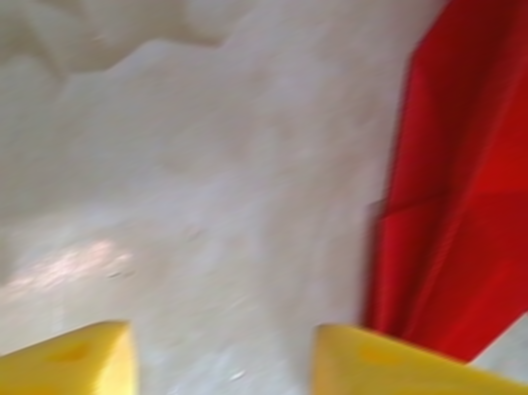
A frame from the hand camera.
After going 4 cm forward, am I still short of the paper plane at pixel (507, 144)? yes
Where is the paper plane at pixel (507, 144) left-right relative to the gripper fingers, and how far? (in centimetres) right 8.6
